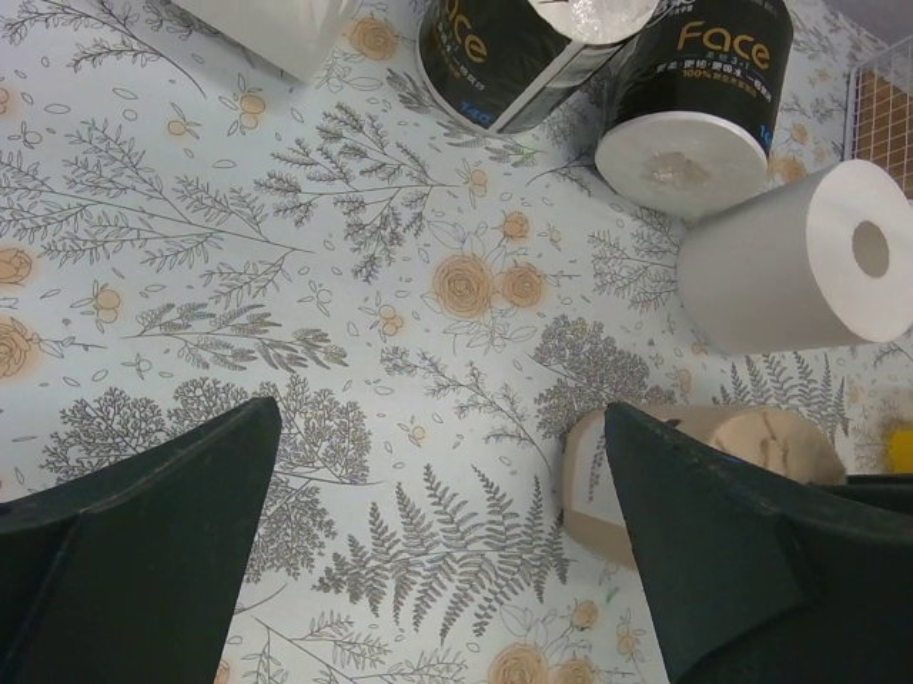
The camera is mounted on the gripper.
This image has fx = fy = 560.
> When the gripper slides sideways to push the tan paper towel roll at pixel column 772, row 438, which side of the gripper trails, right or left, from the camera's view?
left
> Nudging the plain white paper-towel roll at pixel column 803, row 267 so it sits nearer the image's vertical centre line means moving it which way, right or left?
left
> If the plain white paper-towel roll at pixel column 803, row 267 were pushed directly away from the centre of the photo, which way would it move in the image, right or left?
right
